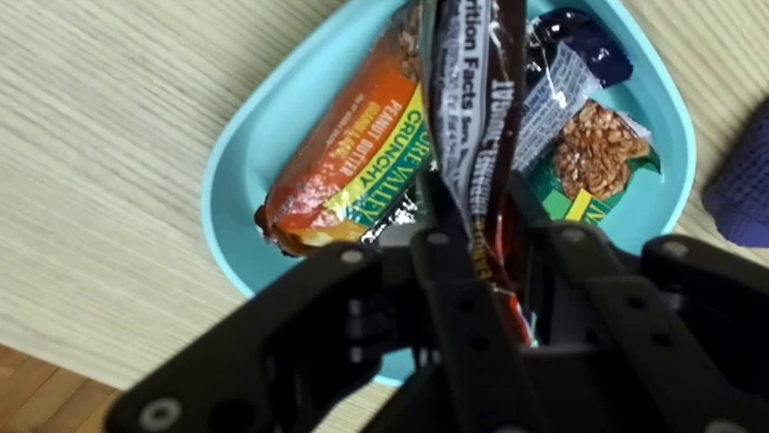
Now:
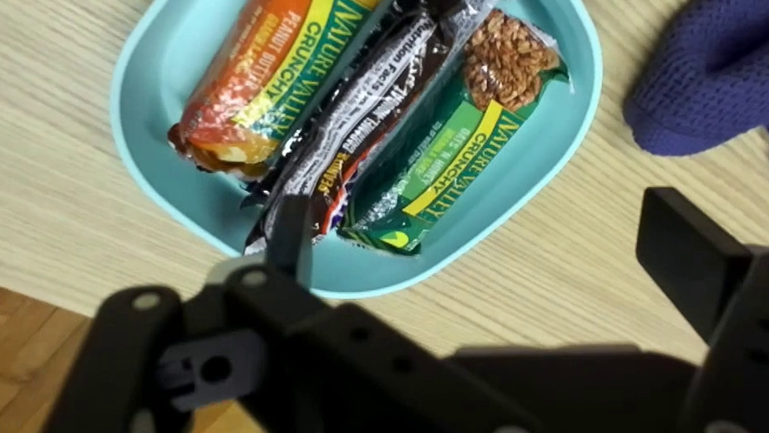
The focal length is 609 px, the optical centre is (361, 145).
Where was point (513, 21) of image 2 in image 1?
[606, 111]
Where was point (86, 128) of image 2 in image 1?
[163, 205]
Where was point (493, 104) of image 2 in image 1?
[582, 193]
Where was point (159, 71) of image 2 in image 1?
[246, 152]
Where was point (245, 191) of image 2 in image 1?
hidden
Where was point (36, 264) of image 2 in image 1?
[97, 343]
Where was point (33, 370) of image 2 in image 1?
[35, 427]
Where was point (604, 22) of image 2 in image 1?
[689, 112]
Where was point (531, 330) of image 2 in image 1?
hidden
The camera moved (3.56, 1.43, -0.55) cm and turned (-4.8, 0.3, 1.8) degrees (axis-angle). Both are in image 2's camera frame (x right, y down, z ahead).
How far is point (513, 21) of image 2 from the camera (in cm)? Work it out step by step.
Match in image 1: (606, 111)
Lens distortion: small
With the camera's turn undone = (606, 111) rotated by (4.8, -0.3, -1.8) degrees = (602, 52)
Parallax in x = 602 - 513 = 89 px
Pixels from centre = 602 - 361 = 241 px
Depth = (focal length · move right - pixels from centre · move ahead) / parallax = (609 · 3.56 - 241 · (-0.55)) / 89 = (2168.04 - (-132.55)) / 89 = 2300.59 / 89 = 25.8 cm
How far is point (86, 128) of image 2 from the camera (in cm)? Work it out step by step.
Match in image 1: (163, 205)
Lens distortion: small
With the camera's turn undone = (163, 205) rotated by (4.8, -0.3, -1.8) degrees = (162, 160)
Parallax in x = 162 - 86 = 76 px
Pixels from centre = 162 - 361 = -199 px
Depth = (focal length · move right - pixels from centre · move ahead) / parallax = (609 · 3.56 - (-199) · (-0.55)) / 76 = (2168.04 - 109.45) / 76 = 2058.59 / 76 = 27.1 cm
